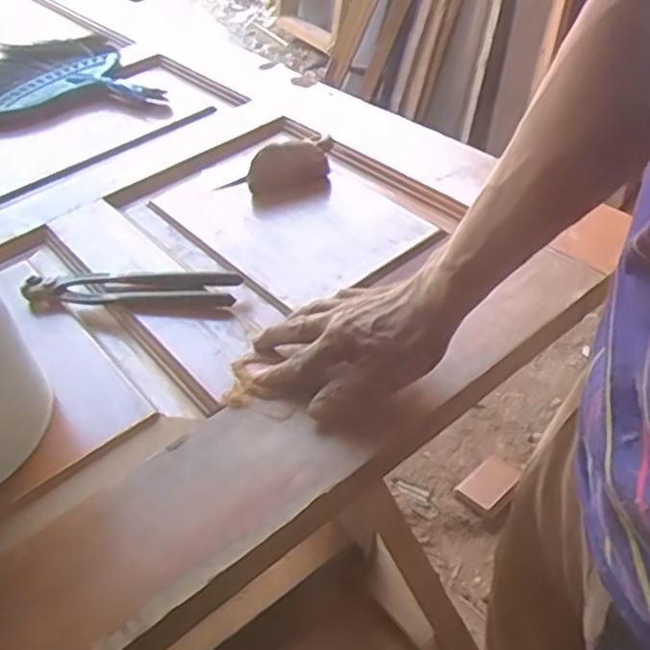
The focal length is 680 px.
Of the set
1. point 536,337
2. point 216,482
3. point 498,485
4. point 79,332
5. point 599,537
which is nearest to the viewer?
point 599,537

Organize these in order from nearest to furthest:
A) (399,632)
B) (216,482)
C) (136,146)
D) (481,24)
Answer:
1. (216,482)
2. (136,146)
3. (399,632)
4. (481,24)

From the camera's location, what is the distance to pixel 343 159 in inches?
32.77

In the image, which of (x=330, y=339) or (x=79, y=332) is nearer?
(x=330, y=339)

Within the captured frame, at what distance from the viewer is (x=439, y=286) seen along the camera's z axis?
1.597 ft

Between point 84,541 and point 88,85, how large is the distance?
781 millimetres

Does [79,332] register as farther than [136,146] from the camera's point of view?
No

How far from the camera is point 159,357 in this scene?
0.618 metres

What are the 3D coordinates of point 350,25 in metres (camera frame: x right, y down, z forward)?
(0.100, -1.176, 2.682)

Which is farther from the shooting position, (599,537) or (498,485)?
(498,485)

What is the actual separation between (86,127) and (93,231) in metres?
0.296

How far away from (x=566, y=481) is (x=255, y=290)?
34.3 cm

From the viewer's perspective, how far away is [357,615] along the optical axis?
117.3cm

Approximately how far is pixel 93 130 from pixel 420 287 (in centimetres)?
70.0

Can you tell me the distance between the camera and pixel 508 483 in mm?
1340

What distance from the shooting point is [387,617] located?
1164mm

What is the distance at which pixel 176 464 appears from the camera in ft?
1.721

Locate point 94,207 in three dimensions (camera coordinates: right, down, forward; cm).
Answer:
(-27.4, -14.0, 81.2)

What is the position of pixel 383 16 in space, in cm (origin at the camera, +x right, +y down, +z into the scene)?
(21.9, -115.9, 256.8)

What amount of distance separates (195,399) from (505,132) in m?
1.748

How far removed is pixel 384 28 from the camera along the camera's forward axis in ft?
8.384

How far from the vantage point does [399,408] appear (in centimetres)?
51.7

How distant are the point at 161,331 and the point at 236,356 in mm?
85
